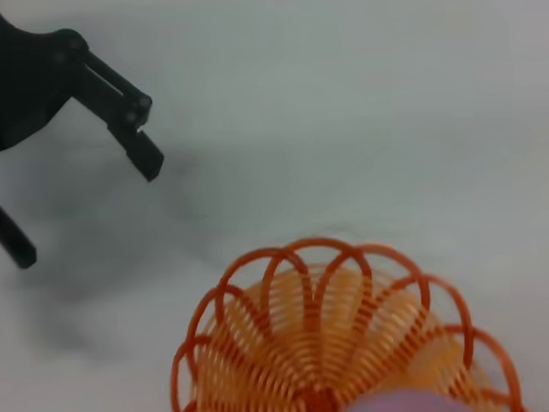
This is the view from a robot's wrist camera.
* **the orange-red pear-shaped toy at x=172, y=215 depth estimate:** No orange-red pear-shaped toy in this image.
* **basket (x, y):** x=266, y=340
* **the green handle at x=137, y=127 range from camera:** Not in this picture.
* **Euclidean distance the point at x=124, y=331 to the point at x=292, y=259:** 3.4 inches.
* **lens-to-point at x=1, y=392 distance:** 12.2 inches.
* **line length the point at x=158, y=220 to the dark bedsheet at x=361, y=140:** Dark bedsheet not visible.
